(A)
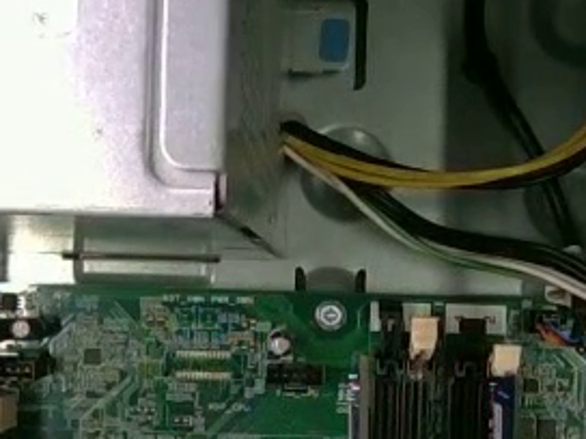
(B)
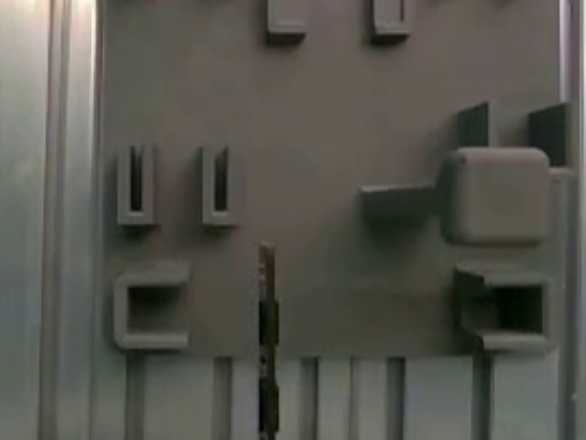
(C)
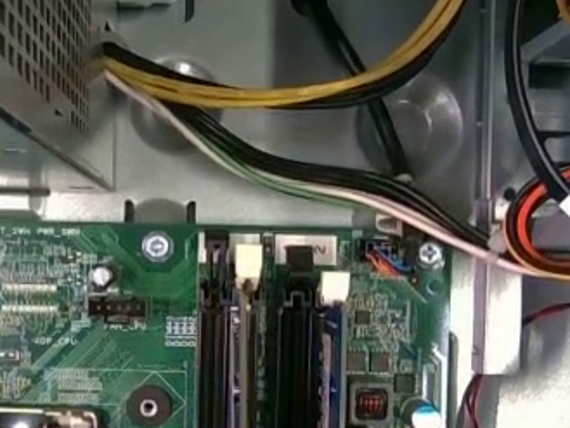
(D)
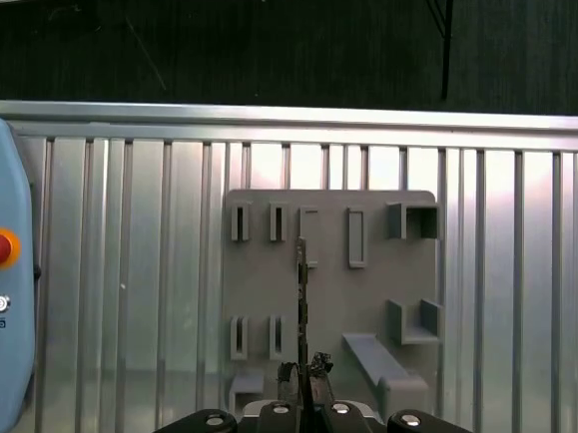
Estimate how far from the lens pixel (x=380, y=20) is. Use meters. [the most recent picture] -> roughly 1.23 meters
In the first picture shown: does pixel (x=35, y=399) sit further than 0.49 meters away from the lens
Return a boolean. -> false
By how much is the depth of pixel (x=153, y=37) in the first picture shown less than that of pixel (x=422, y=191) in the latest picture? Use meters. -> 0.30 meters
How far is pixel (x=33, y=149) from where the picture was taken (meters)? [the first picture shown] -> roughly 0.09 meters
